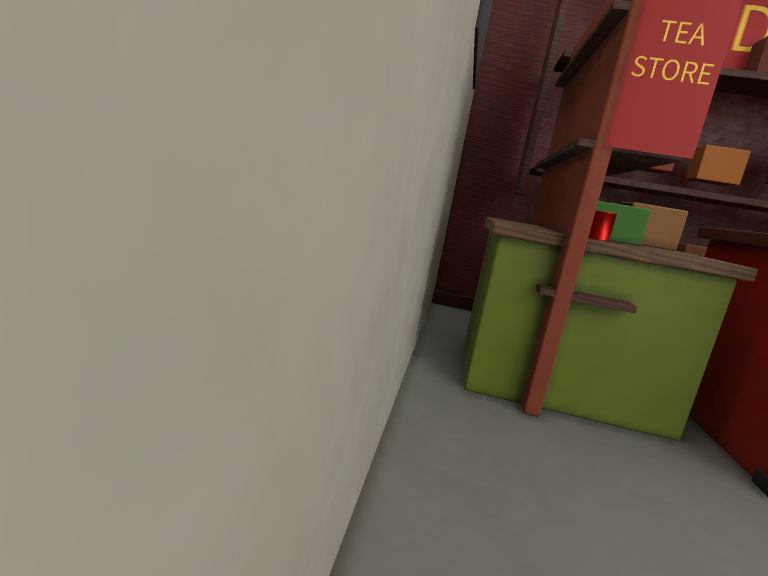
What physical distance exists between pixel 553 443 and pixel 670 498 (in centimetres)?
33.3

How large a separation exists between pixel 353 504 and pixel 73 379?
919mm

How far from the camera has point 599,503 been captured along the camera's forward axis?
1154 millimetres

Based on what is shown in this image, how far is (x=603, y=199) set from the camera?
8.971 feet

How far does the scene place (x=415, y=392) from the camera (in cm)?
161.5

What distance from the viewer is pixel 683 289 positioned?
1.48 m

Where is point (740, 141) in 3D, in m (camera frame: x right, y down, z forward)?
(2.097, -0.862, 2.538)

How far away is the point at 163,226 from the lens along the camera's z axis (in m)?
0.16

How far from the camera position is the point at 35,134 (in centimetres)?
10.9

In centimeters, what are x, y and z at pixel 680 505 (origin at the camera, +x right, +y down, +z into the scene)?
(82.9, 60.8, 120.7)

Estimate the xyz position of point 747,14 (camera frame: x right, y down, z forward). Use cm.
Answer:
(193.2, -145.4, 229.3)

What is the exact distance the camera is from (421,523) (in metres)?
0.97

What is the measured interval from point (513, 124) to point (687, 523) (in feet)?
7.61

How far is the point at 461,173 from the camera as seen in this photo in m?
2.87

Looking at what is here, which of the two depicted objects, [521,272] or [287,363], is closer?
[287,363]

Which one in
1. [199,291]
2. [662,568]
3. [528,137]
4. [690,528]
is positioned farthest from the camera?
[528,137]

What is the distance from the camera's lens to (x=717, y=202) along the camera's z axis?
2403 mm

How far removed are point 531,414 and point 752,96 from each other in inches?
94.61

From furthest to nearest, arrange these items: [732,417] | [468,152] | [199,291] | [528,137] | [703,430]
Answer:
[468,152], [528,137], [703,430], [732,417], [199,291]

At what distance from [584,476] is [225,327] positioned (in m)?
1.35

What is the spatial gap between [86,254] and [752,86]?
3114 millimetres

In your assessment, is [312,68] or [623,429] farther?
[623,429]

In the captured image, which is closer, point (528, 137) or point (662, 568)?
point (662, 568)
